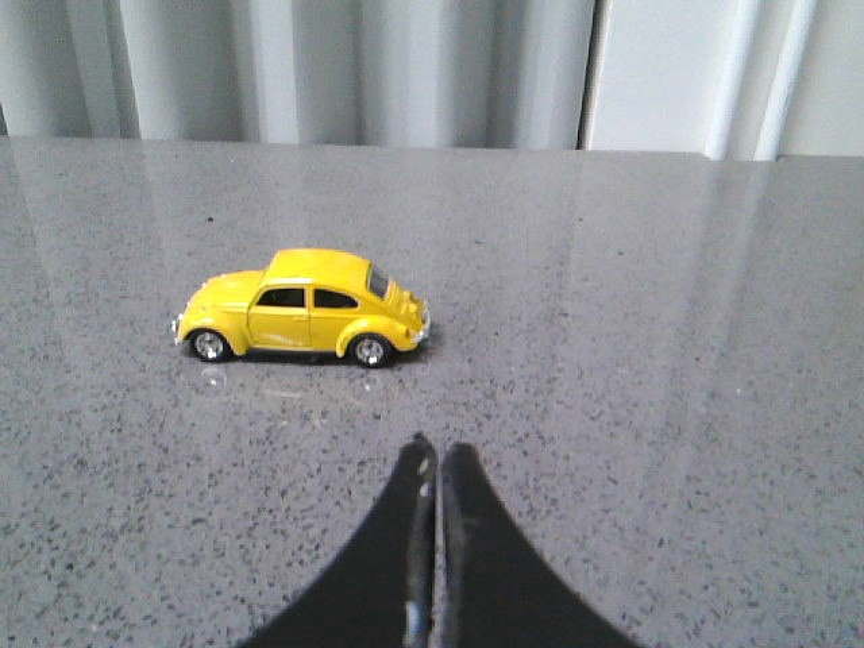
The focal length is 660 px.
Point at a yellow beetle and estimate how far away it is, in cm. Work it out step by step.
Position in the image: (319, 300)
Edges: (187, 302), (426, 310)
Apparent span = sqrt((426 - 187)^2 + (310 - 302)^2) = 239 px
Physical span: about 10.6 cm
Depth = focal length * physical span / apparent span = 660 * 10.6 / 239 = 29.3 cm
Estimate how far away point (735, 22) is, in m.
0.591
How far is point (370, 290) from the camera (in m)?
0.284
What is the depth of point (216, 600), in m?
0.184
